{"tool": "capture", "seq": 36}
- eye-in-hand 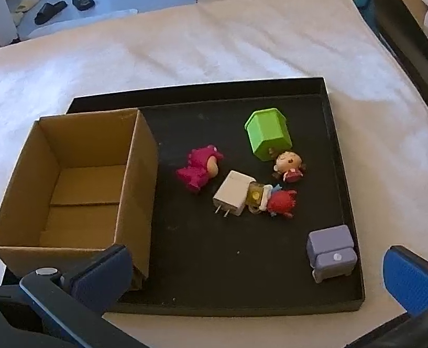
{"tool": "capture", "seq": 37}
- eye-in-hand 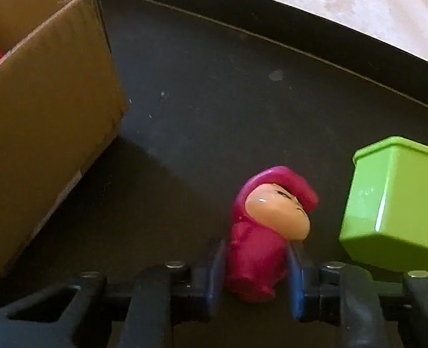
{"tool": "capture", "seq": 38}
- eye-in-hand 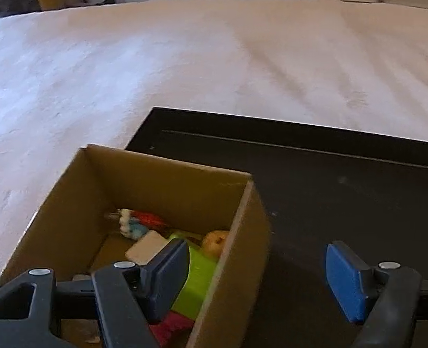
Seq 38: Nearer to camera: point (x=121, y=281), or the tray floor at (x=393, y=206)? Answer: point (x=121, y=281)
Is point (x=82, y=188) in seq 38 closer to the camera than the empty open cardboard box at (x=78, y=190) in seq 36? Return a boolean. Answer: true
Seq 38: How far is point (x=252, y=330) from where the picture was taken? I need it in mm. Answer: 289
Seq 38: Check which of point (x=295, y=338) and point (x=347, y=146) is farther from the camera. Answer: point (x=347, y=146)
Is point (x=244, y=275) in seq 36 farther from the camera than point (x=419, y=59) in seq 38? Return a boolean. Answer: false
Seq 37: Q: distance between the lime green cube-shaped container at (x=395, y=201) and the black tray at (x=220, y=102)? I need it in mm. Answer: 128
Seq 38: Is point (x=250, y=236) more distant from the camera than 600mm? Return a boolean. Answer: false
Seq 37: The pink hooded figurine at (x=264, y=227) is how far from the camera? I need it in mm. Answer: 133
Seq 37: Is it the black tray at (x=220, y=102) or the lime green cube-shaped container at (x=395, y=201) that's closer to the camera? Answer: lime green cube-shaped container
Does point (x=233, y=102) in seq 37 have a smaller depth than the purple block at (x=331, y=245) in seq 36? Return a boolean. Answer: true
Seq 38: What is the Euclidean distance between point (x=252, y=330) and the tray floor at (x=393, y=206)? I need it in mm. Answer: 171
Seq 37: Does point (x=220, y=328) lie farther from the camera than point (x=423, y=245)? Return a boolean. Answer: true
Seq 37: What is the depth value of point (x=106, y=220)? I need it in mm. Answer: 201
